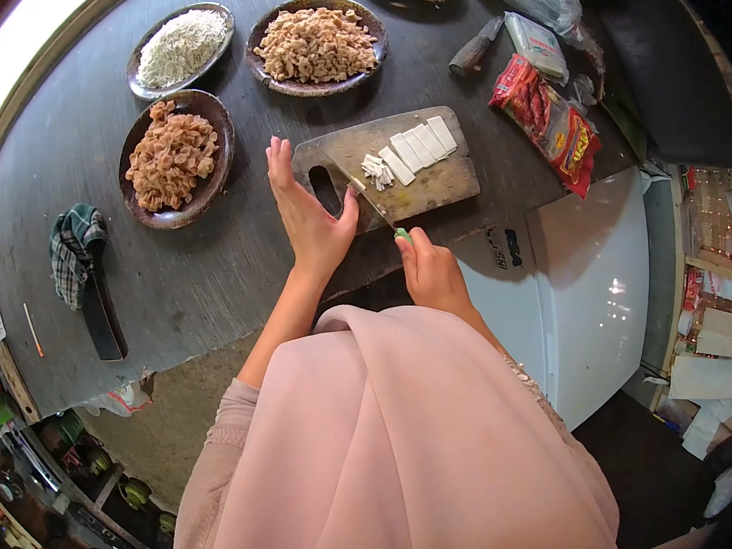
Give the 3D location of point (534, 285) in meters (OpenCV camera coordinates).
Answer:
(0.408, 0.023, 0.601)

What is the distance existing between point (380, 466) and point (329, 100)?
0.391 meters

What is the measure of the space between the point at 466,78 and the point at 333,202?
28.6 centimetres

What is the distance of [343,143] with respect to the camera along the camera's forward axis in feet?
1.050

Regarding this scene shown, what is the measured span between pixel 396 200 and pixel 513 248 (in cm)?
43.7

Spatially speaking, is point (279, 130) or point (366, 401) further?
point (279, 130)

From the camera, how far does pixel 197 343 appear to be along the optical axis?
361 mm

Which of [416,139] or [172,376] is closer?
[416,139]

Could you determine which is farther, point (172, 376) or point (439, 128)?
point (172, 376)

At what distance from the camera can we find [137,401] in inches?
44.16

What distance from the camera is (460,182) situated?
1.150 ft

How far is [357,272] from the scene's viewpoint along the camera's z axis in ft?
1.245

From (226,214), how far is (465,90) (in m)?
0.385

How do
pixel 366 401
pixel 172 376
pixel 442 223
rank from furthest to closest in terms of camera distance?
pixel 172 376
pixel 442 223
pixel 366 401

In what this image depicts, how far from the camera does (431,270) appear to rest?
1.005ft

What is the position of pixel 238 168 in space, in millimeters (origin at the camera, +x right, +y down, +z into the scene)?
(-162, -139, 323)

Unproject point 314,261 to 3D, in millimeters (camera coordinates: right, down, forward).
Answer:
(-57, -14, 313)

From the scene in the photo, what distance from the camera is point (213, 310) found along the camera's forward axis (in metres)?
0.355

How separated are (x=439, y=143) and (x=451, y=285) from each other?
0.609ft

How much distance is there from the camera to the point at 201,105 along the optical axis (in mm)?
274

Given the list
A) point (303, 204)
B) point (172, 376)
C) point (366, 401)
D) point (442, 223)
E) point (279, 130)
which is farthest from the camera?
point (172, 376)

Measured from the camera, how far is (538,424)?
0.136 meters

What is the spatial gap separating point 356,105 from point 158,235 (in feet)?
1.073
